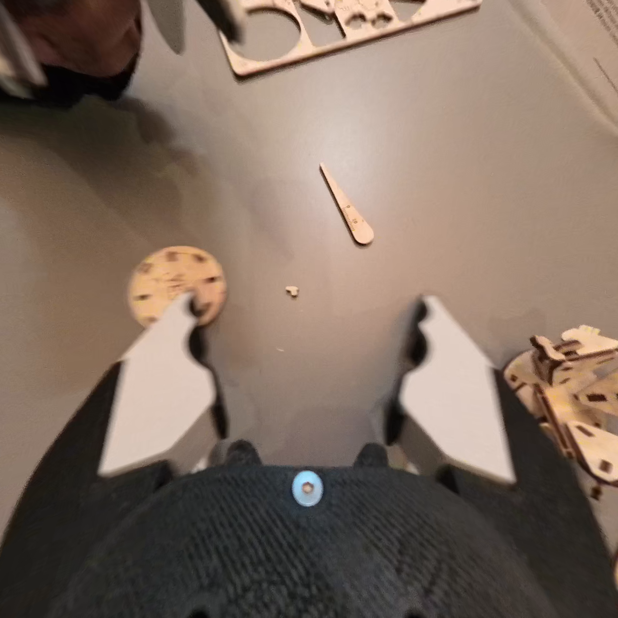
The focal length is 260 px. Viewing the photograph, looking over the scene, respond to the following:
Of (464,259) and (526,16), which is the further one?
(526,16)

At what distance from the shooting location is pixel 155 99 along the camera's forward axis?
0.584ft

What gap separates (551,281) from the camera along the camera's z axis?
0.149m

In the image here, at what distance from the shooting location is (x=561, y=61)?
0.179 m

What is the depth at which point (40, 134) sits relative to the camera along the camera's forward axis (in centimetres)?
17.4

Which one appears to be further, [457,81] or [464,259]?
[457,81]

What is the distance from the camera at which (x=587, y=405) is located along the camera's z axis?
130mm

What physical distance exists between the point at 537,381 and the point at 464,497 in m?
0.115

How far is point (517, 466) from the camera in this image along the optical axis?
0.057 m

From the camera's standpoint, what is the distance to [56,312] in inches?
5.91

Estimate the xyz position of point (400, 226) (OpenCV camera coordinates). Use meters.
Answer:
(0.056, -0.050, 0.158)

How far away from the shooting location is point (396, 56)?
0.182 meters

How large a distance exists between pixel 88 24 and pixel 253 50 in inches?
4.34

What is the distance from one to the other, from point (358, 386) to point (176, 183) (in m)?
0.167

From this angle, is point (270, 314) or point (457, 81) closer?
point (270, 314)

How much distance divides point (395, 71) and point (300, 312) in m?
0.181

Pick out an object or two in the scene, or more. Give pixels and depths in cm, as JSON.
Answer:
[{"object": "tapered wooden stick", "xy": [348, 207], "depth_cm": 15.7}, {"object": "round wooden disc", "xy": [177, 284], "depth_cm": 15.1}, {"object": "grey table", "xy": [334, 134], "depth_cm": 17.1}, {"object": "punched-out wooden sheet", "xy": [334, 40], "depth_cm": 18.5}, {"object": "tiny wooden chip", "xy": [292, 291], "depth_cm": 14.9}]

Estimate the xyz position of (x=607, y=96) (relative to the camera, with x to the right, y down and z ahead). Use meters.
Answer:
(0.192, -0.137, 0.167)
